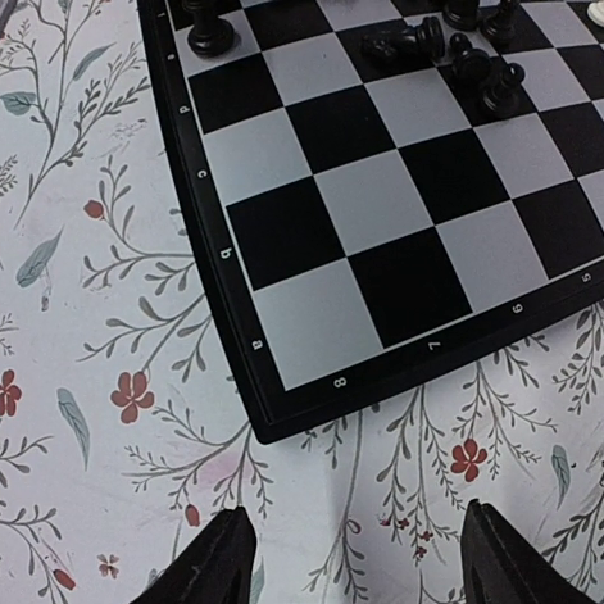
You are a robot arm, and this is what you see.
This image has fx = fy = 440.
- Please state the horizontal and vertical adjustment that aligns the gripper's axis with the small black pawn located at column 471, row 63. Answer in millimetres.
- right 46 millimetres; up 109 millimetres
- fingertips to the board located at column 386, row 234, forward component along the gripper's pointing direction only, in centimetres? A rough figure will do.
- about 8 centimetres
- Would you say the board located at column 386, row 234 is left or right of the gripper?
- right
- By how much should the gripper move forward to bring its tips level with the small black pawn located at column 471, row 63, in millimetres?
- about 108 millimetres
